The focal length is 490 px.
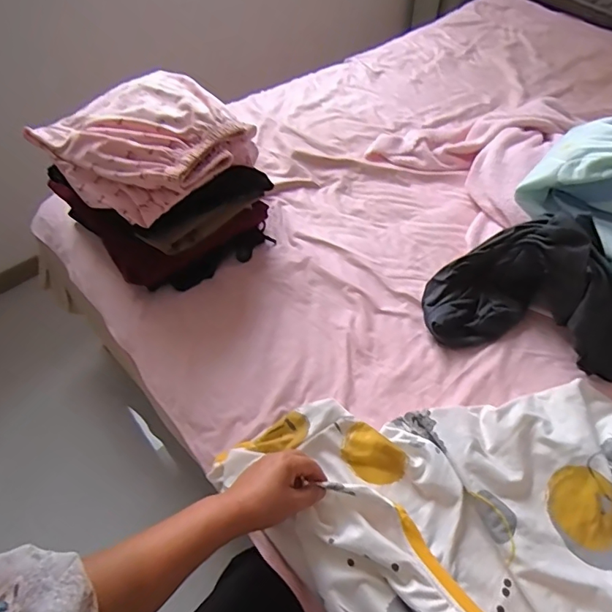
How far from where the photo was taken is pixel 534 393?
642 mm

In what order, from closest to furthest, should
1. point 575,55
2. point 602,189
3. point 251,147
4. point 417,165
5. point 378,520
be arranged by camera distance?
point 378,520 → point 602,189 → point 251,147 → point 417,165 → point 575,55

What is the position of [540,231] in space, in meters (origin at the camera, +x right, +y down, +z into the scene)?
(0.319, -0.101, 0.668)

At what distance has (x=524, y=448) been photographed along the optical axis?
57.3 cm

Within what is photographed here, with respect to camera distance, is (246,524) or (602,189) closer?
(246,524)

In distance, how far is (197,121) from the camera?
0.70 metres

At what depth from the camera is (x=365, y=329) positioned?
717 millimetres

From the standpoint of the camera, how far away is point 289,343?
702 millimetres

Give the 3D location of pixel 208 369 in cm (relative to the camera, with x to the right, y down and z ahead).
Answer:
(-13.9, 9.0, 68.6)

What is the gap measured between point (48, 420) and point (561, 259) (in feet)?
4.78

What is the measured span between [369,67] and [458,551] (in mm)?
1089

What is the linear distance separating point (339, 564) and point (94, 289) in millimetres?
583

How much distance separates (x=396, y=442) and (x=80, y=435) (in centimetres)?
128.1

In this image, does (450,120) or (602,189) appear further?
(450,120)

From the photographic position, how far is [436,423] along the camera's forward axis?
1.956 feet

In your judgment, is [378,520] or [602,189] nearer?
[378,520]

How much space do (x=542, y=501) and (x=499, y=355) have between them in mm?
196

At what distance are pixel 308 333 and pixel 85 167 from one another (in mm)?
381

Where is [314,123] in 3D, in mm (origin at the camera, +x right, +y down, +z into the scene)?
(18, -377, 1021)

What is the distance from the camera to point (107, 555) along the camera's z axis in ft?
1.34

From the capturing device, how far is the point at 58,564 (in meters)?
0.36

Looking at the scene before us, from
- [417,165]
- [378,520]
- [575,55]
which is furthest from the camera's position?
[575,55]

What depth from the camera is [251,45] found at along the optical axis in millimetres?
1422
